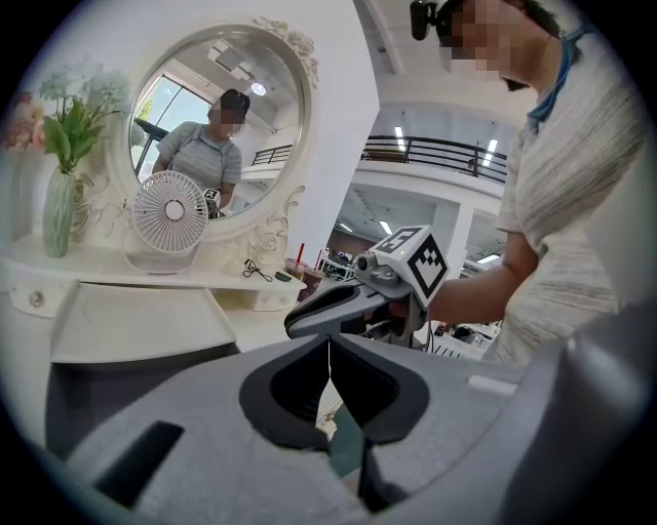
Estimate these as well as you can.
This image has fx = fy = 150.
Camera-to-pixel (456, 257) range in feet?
5.8

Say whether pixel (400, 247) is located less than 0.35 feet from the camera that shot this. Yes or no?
no

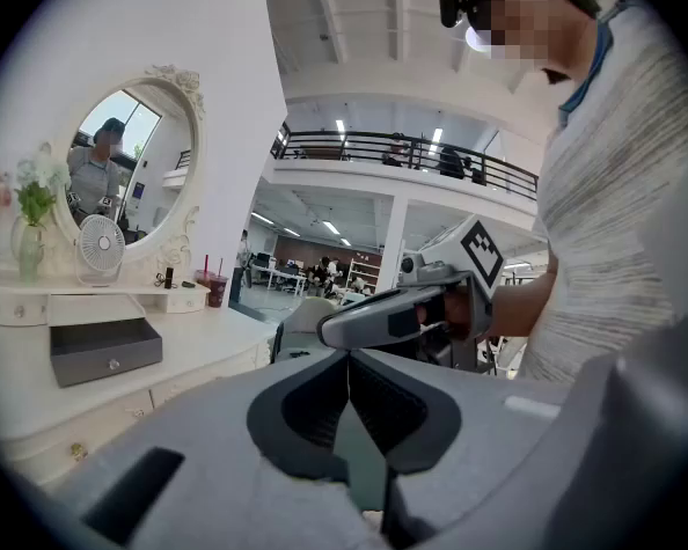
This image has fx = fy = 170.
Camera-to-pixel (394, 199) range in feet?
7.9

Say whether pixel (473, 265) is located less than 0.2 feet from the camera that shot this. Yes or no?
no

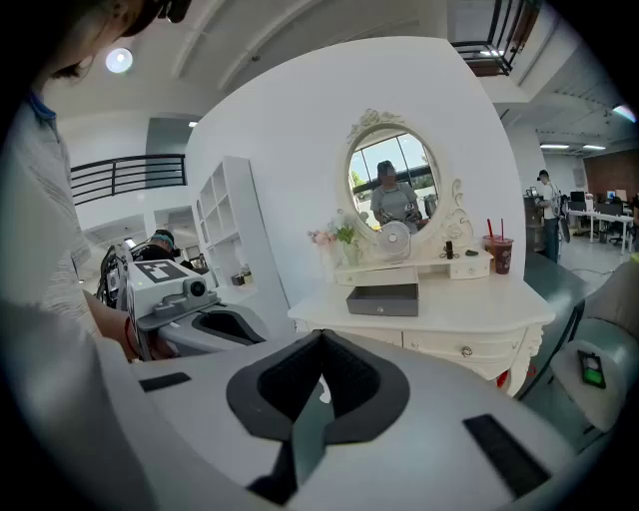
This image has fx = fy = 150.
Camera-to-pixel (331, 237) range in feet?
2.7

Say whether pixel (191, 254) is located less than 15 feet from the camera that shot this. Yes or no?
yes

